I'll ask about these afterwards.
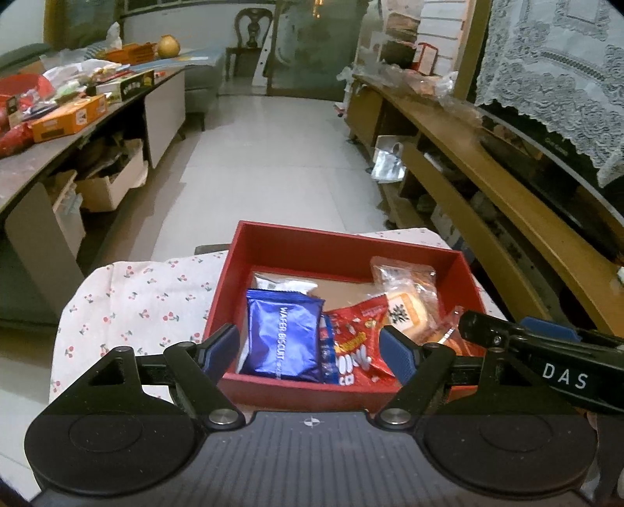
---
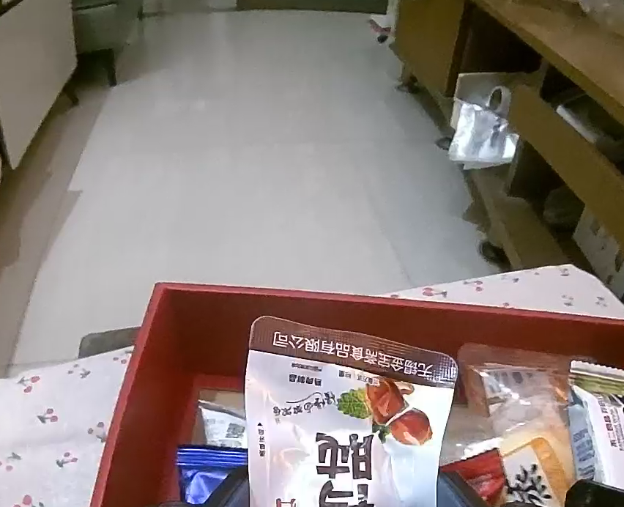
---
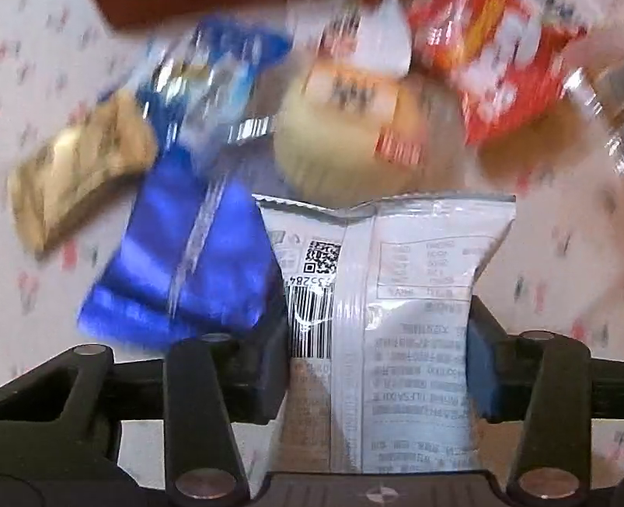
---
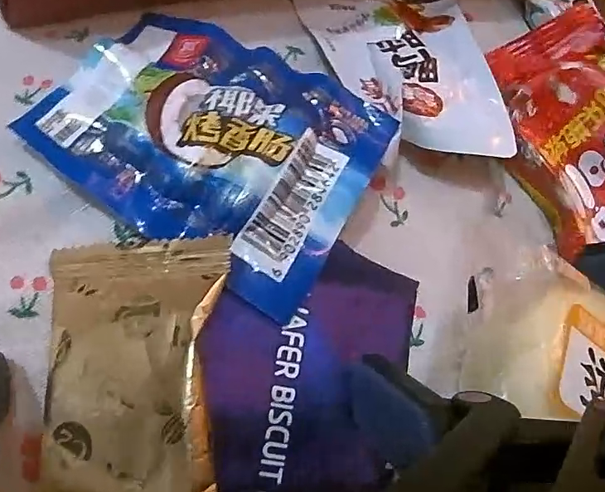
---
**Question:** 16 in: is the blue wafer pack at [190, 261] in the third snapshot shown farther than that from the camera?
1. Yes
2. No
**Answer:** 2. No

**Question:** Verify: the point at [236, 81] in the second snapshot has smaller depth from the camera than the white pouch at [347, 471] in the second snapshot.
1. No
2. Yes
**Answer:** 1. No

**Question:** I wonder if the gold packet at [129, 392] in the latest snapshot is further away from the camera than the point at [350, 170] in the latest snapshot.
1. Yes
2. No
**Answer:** 2. No

